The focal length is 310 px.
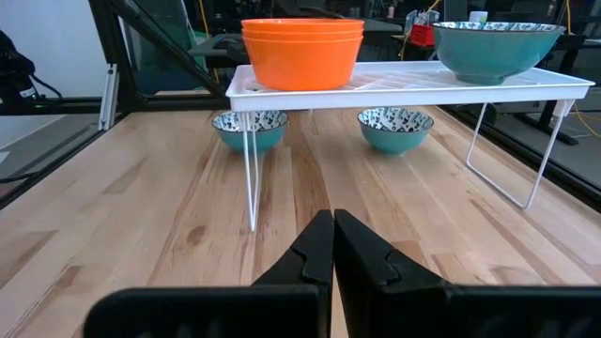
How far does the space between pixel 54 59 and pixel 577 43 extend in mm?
4123

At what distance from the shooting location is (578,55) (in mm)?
2808

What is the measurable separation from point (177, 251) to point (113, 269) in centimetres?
5.9

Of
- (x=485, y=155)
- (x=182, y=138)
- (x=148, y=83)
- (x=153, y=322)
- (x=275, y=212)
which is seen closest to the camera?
(x=153, y=322)

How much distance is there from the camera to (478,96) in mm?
284

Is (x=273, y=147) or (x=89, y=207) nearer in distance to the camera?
(x=89, y=207)

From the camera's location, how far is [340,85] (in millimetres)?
301

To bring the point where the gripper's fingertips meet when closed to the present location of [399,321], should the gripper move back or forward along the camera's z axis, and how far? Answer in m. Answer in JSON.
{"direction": "back", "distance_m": 0.061}

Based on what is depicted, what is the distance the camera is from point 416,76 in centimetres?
35.9

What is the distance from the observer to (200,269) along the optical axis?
0.289 meters

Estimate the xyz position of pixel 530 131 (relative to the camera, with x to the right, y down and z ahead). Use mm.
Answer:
(2244, -390, 3016)

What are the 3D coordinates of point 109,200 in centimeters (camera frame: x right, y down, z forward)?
(-25.6, 3.9, 39.2)

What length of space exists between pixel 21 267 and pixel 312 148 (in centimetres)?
39.4

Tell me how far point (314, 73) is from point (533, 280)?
0.277 metres

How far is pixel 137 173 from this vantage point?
45.4 cm

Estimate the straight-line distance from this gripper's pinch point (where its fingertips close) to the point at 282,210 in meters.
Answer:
0.268

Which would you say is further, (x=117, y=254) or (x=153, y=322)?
(x=117, y=254)

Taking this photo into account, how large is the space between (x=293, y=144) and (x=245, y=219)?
0.218m

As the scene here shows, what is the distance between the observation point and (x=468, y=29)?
276mm

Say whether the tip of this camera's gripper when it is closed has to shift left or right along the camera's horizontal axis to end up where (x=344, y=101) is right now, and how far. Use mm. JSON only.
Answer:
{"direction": "right", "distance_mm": 23}

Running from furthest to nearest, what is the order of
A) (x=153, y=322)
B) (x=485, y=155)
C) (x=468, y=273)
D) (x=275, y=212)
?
(x=485, y=155) → (x=275, y=212) → (x=468, y=273) → (x=153, y=322)

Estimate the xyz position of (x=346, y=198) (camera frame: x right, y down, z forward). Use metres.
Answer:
(0.053, 0.036, 0.395)

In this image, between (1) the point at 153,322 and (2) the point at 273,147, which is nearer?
(1) the point at 153,322

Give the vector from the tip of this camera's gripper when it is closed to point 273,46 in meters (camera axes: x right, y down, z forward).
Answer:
(-0.040, -0.130, 0.163)

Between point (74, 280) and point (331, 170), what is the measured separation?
0.327m

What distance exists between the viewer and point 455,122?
63.5 cm

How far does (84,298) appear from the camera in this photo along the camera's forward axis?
26.1cm
